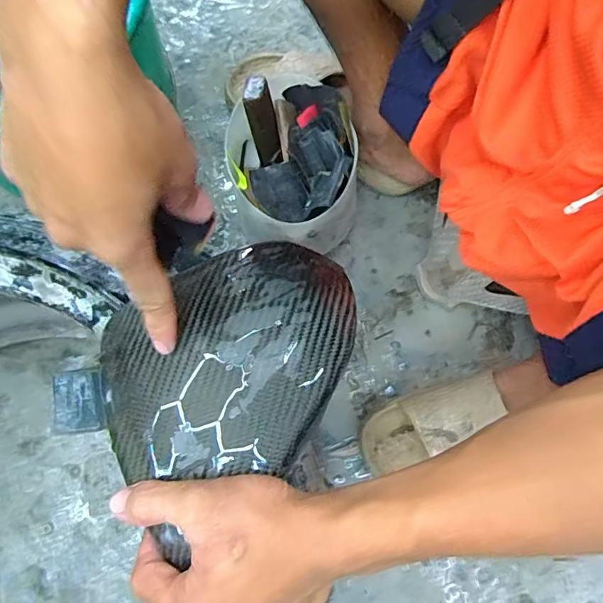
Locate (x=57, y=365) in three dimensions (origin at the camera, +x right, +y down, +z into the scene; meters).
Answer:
(-0.290, 0.076, 0.566)

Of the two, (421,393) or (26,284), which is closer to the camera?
(26,284)

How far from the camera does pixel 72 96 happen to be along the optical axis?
0.188 m

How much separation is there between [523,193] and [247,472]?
0.311 metres

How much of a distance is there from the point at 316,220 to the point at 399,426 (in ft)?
0.791

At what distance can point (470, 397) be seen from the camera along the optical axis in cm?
48.0

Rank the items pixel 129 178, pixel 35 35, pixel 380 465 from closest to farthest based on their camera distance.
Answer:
pixel 35 35 → pixel 129 178 → pixel 380 465

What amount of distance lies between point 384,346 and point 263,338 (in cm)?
29.0

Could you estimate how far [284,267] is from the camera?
1.131 ft

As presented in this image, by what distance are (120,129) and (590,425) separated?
24.5 centimetres

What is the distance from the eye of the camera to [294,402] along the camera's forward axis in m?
0.305

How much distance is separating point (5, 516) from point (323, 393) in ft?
1.432

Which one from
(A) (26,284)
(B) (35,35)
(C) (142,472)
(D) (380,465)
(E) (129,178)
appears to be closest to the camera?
(B) (35,35)

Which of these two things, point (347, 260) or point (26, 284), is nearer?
point (26, 284)

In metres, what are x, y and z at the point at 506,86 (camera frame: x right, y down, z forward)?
(0.155, -0.163, 0.361)

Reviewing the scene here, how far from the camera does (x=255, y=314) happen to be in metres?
0.322

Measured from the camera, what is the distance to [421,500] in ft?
0.784

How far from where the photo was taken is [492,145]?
0.388 meters

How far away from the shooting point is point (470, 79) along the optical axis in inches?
15.77

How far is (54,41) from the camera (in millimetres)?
179

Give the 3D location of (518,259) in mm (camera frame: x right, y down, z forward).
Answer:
(182, -35, 399)

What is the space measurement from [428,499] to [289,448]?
93 mm

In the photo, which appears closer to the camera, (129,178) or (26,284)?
(129,178)
